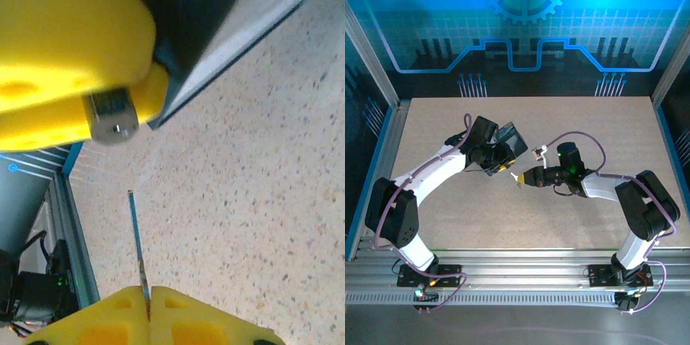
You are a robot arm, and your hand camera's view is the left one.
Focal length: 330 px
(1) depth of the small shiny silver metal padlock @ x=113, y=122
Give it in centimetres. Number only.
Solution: 8.3
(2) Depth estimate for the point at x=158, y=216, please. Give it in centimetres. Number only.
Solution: 32.3
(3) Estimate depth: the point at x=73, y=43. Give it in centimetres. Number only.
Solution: 6.4
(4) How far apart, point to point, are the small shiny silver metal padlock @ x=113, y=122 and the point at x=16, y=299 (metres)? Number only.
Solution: 0.398
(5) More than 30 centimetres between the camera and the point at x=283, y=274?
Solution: Nope
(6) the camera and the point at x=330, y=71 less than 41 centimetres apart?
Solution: Yep
